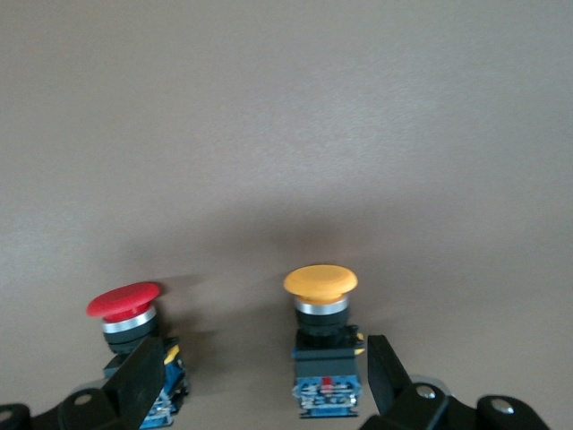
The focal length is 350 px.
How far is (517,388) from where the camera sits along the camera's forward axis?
0.207 metres

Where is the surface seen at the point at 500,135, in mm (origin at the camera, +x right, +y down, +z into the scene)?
(120, -45, 193)

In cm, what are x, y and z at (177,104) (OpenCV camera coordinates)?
(-6.5, -6.6, 20.2)

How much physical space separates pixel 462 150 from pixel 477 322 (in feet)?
0.334

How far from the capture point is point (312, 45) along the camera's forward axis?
0.194 metres

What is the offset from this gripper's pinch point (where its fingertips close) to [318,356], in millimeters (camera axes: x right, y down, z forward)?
(27, 14, 19)

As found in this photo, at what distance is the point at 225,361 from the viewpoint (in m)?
0.216

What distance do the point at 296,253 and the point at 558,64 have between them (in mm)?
178

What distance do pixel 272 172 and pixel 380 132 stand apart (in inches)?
2.58

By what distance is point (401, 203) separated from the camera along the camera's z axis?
0.200 metres

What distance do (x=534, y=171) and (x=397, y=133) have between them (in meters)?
0.080

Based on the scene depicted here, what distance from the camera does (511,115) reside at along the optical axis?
19.2 centimetres

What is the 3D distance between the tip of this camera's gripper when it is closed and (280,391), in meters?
0.073

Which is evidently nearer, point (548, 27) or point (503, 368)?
point (548, 27)

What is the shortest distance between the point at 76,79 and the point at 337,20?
0.157 m

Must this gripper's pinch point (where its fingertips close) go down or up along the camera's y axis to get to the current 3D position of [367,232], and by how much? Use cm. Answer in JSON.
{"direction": "up", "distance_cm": 5.0}

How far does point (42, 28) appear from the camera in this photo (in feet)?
0.664

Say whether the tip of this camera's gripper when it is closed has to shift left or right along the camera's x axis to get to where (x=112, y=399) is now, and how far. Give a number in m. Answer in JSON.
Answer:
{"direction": "left", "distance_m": 0.046}

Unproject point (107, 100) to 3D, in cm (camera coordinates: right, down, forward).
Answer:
(-10.8, -6.9, 20.5)

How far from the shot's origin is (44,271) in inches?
8.59

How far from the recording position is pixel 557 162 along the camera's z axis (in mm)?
193

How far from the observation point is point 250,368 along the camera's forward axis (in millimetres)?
216

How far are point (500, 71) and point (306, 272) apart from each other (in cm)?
15.5
